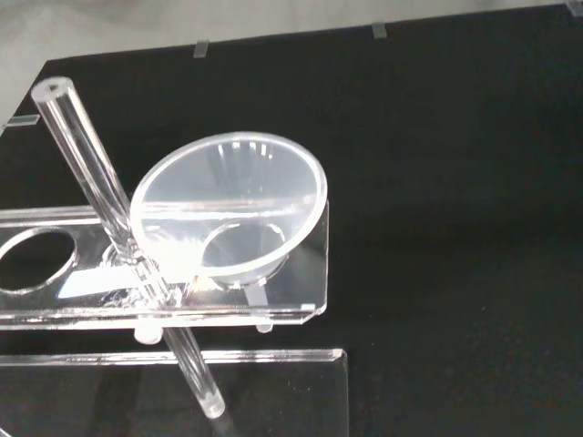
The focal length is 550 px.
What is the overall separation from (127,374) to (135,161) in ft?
0.927

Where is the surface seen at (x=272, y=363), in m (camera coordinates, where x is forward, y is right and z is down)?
(0.442, -0.017, 0.115)

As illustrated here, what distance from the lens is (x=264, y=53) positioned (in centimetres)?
79.4

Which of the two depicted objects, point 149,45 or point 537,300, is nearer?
point 537,300

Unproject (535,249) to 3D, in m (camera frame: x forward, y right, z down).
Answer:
(0.496, 0.213, 0.027)

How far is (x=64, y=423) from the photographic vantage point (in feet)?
1.399

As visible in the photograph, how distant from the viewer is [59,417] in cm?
43.1

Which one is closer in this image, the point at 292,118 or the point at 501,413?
the point at 501,413

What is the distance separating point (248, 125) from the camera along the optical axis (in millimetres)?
677

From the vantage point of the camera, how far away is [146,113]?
0.719m

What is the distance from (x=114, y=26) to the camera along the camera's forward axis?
3.641 ft

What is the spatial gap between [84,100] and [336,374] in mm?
536

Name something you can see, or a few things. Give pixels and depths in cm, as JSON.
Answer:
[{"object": "funnel", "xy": [228, 210], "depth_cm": 29.9}]

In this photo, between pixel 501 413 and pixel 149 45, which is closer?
pixel 501 413

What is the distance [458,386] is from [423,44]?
1.658 ft

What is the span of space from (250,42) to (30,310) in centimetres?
63.1

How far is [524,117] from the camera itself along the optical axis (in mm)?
626

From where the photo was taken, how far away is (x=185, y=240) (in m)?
0.284
